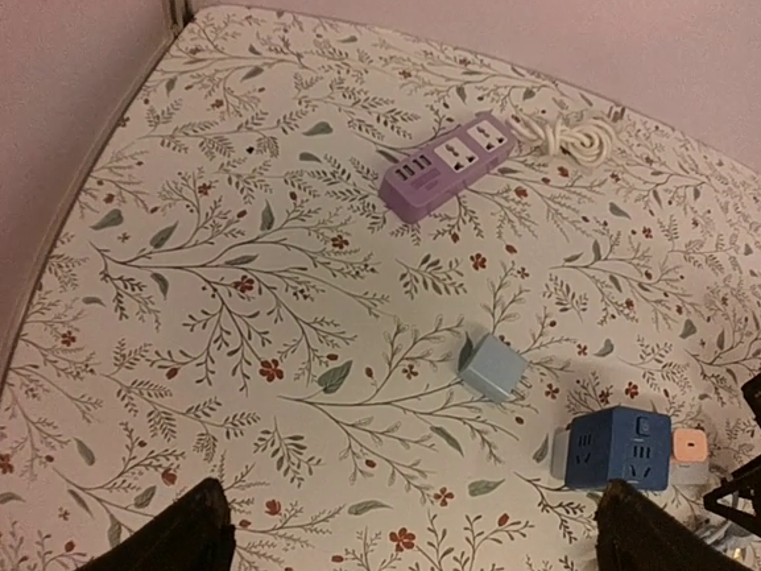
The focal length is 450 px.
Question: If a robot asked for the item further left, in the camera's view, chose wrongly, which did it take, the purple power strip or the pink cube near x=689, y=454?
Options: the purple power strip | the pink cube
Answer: the pink cube

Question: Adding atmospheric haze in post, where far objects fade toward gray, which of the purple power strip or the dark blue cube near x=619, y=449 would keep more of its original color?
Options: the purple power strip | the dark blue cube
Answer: the dark blue cube

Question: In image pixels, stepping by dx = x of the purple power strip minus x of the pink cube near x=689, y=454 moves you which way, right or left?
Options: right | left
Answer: left

